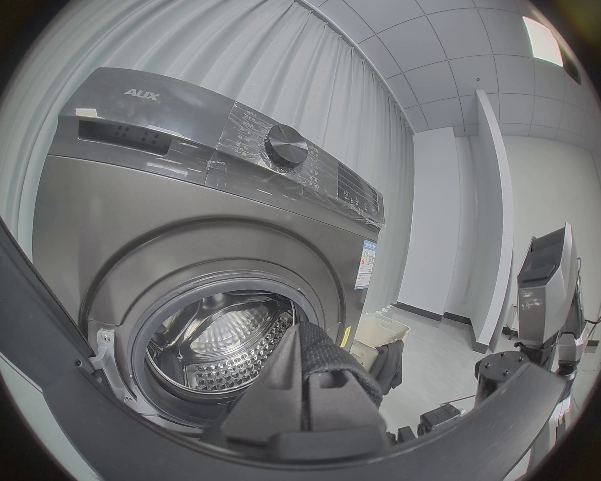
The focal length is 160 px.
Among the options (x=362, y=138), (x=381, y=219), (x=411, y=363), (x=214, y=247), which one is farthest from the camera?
(x=362, y=138)

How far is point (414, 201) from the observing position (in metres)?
2.15

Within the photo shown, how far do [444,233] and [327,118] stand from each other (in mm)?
2089

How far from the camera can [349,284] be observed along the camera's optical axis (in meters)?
0.33

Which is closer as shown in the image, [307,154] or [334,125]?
[307,154]

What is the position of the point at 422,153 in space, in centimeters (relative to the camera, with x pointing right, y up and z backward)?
(201.6, 143.8, -209.4)

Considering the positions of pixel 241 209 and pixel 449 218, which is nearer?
pixel 241 209

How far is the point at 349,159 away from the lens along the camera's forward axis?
1.13 meters

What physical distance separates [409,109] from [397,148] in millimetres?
1025

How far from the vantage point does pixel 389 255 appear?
1710 millimetres

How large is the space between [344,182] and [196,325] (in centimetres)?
55.2

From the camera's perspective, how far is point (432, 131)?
1.96m

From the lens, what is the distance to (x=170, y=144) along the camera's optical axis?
123 millimetres

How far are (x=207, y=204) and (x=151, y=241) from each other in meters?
0.07

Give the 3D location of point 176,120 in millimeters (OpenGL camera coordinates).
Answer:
(-128, 124, -119)

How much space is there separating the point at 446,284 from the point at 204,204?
8.479 feet

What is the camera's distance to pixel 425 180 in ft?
6.71

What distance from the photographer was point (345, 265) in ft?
1.02

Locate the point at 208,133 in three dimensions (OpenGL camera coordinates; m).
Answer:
(-0.099, 0.114, -0.141)

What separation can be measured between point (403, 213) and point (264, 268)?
222.2 cm

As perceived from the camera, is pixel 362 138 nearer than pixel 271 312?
No

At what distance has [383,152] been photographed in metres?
1.48

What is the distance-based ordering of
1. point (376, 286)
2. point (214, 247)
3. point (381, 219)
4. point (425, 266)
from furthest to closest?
1. point (425, 266)
2. point (376, 286)
3. point (381, 219)
4. point (214, 247)
